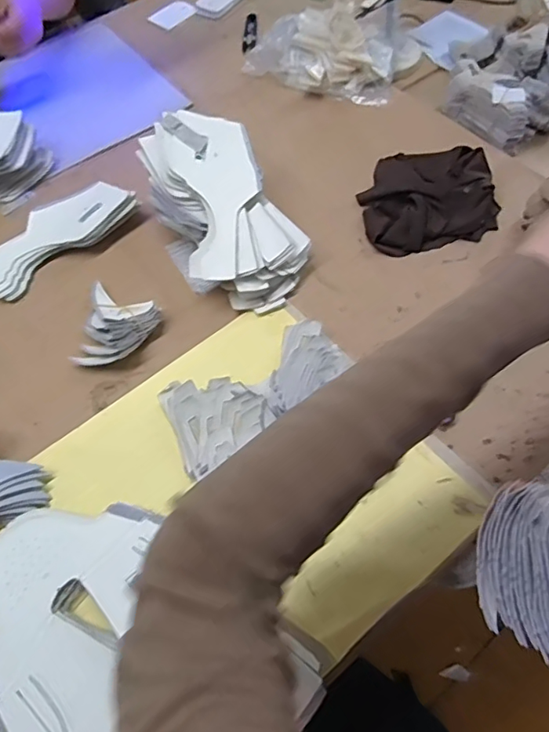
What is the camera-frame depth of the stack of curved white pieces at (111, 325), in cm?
56.5
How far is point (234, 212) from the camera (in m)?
0.525
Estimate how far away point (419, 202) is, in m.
0.618
